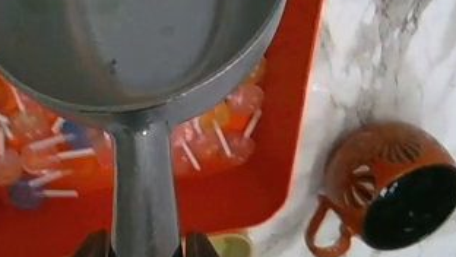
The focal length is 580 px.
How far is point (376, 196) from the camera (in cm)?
35.0
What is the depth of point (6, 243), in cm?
31.9
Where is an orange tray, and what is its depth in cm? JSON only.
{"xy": [0, 235], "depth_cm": 32.2}
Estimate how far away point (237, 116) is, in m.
0.35
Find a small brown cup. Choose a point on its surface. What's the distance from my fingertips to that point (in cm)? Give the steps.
Where the fingertips would meet: pixel (148, 242), depth: about 14.9 cm
Small brown cup: pixel (374, 189), depth: about 35.0 cm
Forward = object depth - fingertip depth = 35.0 - 14.9 = 20.1 cm
Right of the fingertips: about 13.0 cm
Down from the fingertips: about -0.6 cm
Straight-line distance = sqrt(forward^2 + right^2 + down^2) = sqrt(20.1^2 + 13.0^2 + (-0.6)^2) = 23.9 cm
